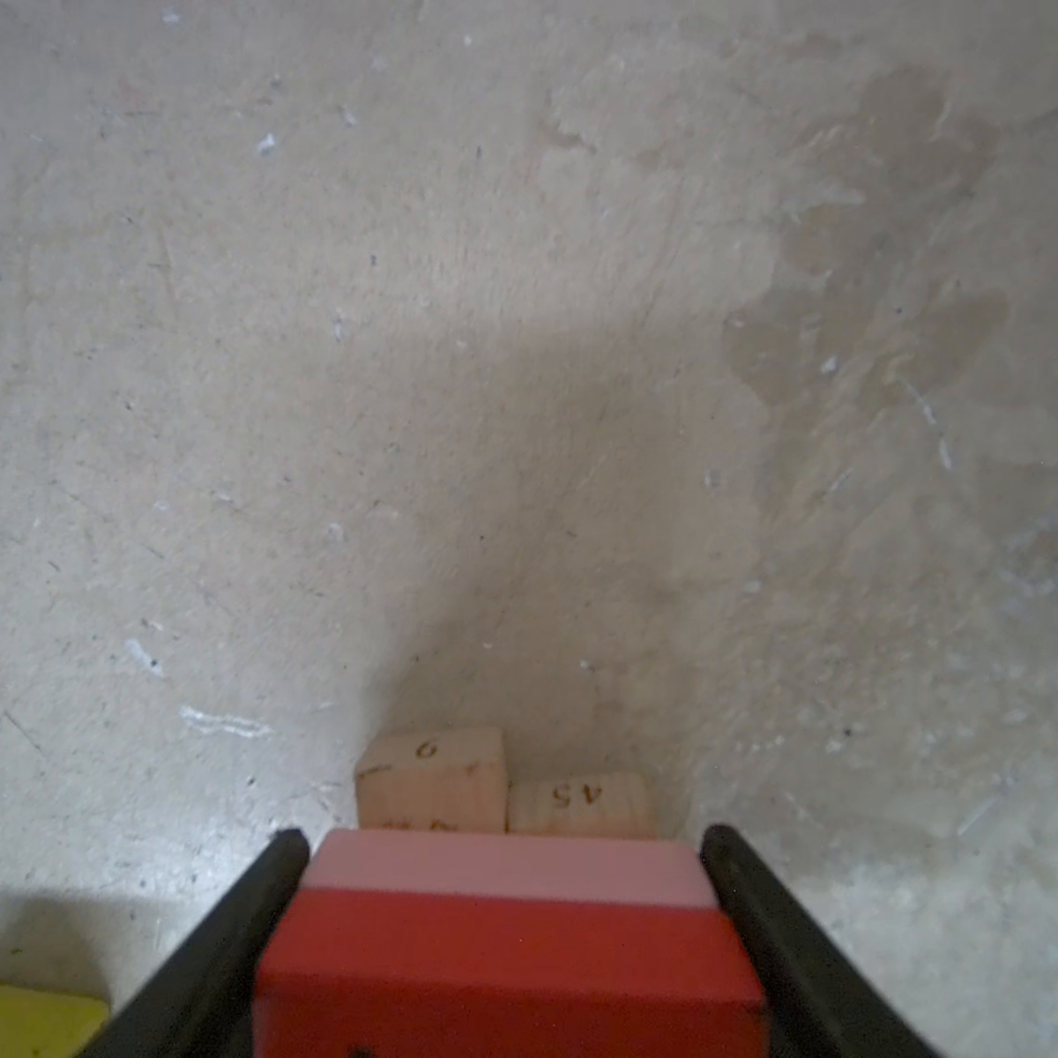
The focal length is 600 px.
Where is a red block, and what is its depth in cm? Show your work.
Location: (388, 975)
Edges: (257, 973), (754, 973)
Size in the image = 754 - 257 = 497 px
Actual size: about 5.8 cm
Depth = focal length * actual size / size in the image = 600 * 5.8 / 497 = 7.0 cm
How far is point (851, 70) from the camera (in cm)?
10.4
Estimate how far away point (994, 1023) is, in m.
0.113
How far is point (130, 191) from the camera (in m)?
0.109
